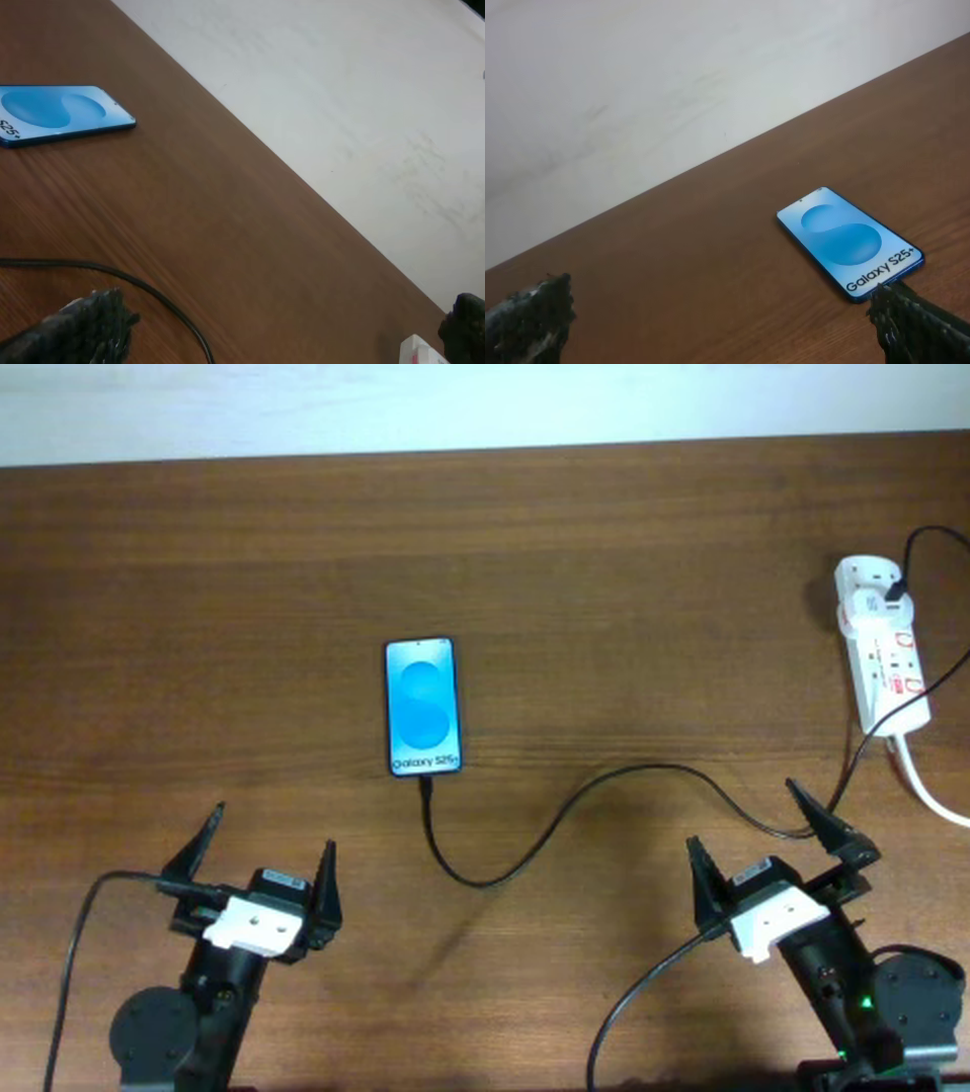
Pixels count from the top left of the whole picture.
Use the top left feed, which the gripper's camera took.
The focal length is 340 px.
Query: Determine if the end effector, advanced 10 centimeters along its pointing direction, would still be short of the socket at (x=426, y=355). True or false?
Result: True
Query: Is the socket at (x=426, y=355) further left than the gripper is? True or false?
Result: False
